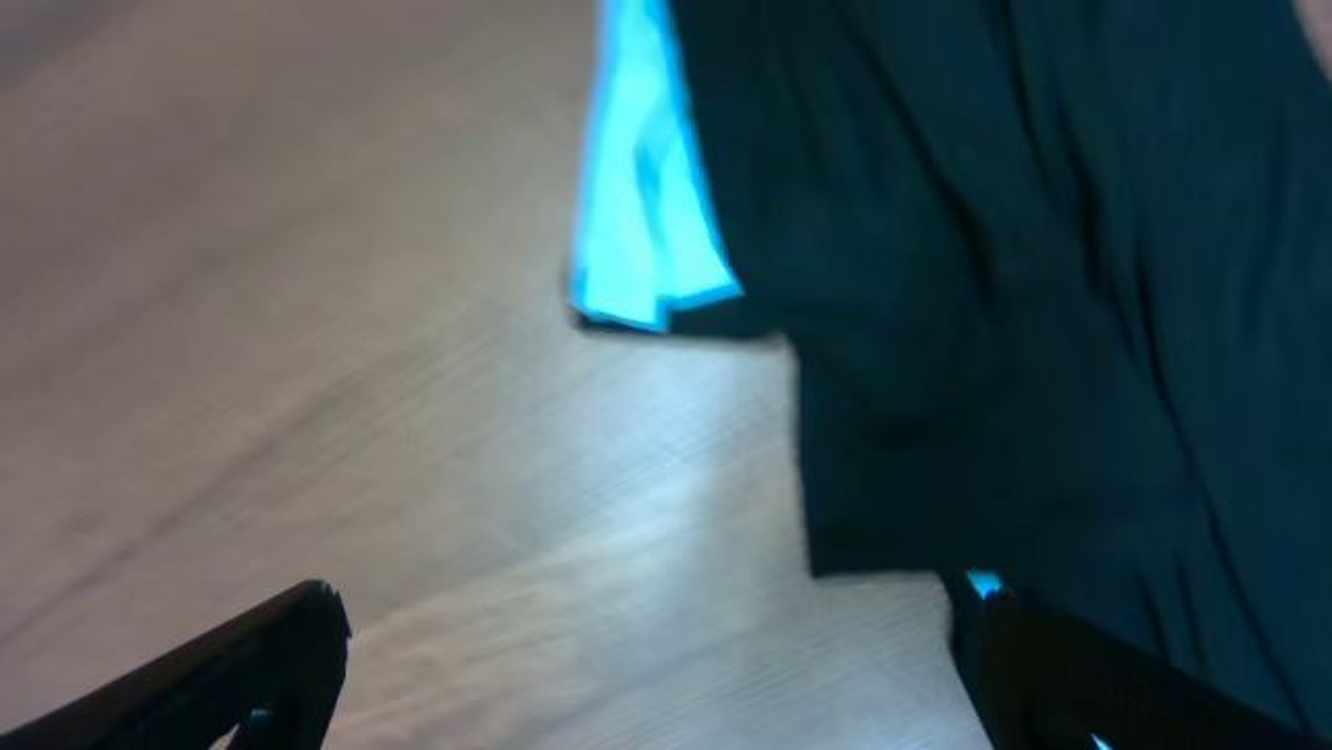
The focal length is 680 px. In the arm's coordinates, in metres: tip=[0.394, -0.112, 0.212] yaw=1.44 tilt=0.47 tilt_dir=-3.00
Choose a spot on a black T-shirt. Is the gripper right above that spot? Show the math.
Black T-shirt: at (1041, 271)
Going straight down, the gripper lands at: (726, 457)
Gap right in the image ≈ 0.128 m
Gap up in the image ≈ 0.080 m
Image right, in the arm's axes = (cos(yaw), sin(yaw)) = (cos(1.44), sin(1.44)) = (0.130, 0.991)
Image up, in the arm's axes = (-sin(yaw), cos(yaw)) = (-0.991, 0.130)
Move = gap right × image right + gap up × image up = 0.128 × (0.130, 0.991) + 0.080 × (-0.991, 0.130) = (-0.063, 0.137) m
Goal = tip + move = (0.394, -0.112) + (-0.063, 0.137) = (0.331, 0.025) m
Length of the move = √((-0.063)² + 0.137²) = 0.151 m
Lined up (within 0.02 m)? 0.151 ≥ 0.02, so no
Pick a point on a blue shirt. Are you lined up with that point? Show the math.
Blue shirt: at (650, 209)
Going straight down, the gripper lands at: (726, 457)
Gap right in the image ≈ -0.033 m
Gap up in the image ≈ 0.111 m
Image right, in the arm's axes = (cos(yaw), sin(yaw)) = (cos(1.44), sin(1.44)) = (0.130, 0.991)
Image up, in the arm's axes = (-sin(yaw), cos(yaw)) = (-0.991, 0.130)
Move = gap right × image right + gap up × image up = -0.033 × (0.130, 0.991) + 0.111 × (-0.991, 0.130) = (-0.114, -0.018) m
Goal = tip + move = (0.394, -0.112) + (-0.114, -0.018) = (0.280, -0.130) m
Length of the move = √((-0.114)² + (-0.018)²) = 0.115 m
Lined up (within 0.02 m)? 0.115 ≥ 0.02, so no
